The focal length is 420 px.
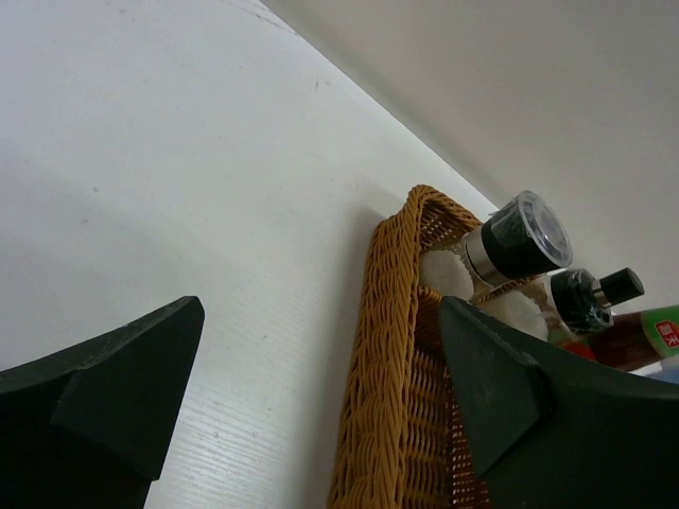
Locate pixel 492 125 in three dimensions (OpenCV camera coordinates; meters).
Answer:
(0.219, -0.184, 0.560)

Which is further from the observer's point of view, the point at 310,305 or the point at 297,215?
the point at 297,215

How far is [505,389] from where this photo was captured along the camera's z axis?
91mm

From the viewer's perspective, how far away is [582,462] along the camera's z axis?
0.208ft

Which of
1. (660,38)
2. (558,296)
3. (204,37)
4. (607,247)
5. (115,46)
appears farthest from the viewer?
(607,247)

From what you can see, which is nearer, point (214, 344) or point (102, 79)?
point (214, 344)

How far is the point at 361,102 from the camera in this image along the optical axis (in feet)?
1.653

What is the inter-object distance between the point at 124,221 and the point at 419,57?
0.422 meters

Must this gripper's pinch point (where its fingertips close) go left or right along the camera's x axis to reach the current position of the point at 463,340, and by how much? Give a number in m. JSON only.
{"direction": "right", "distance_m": 0.043}

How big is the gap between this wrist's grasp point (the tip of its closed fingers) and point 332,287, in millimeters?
186

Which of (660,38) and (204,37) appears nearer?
(204,37)

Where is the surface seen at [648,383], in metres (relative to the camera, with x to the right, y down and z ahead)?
(0.052, 0.020, 0.067)

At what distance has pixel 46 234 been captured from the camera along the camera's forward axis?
0.223 meters

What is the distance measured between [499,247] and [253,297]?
179 millimetres

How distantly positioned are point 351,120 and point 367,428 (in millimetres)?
343

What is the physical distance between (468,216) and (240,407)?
0.913 feet

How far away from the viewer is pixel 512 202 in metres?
0.296

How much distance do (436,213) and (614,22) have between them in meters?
0.292

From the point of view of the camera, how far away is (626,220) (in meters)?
0.621

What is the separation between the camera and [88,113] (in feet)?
0.893

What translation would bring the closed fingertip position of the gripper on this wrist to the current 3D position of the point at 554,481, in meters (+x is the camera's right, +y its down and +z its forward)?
(0.044, 0.023, -0.077)

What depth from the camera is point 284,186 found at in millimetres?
355

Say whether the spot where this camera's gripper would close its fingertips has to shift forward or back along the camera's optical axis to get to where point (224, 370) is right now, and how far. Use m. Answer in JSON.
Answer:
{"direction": "forward", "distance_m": 0.101}

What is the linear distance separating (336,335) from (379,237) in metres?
0.108

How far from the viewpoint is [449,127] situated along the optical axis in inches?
22.77

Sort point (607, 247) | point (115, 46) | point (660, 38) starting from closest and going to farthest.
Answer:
point (115, 46) → point (660, 38) → point (607, 247)

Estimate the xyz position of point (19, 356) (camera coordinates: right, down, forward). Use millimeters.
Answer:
(-147, 45, 193)
